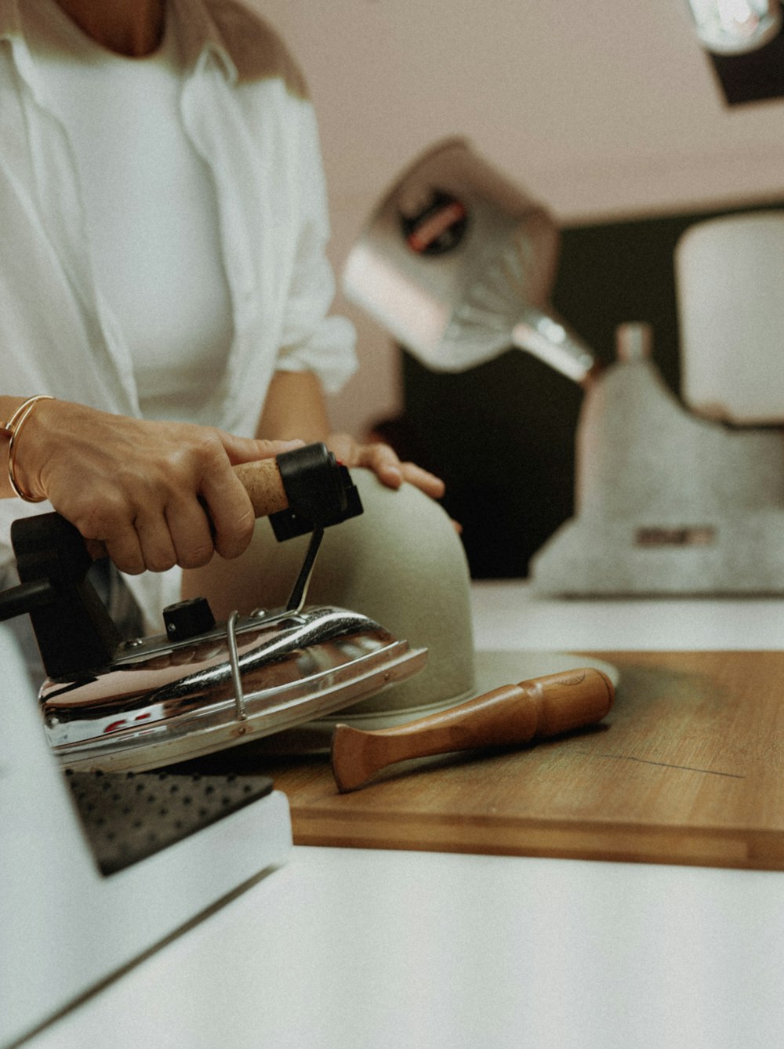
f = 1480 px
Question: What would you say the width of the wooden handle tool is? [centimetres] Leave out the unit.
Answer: 3.0

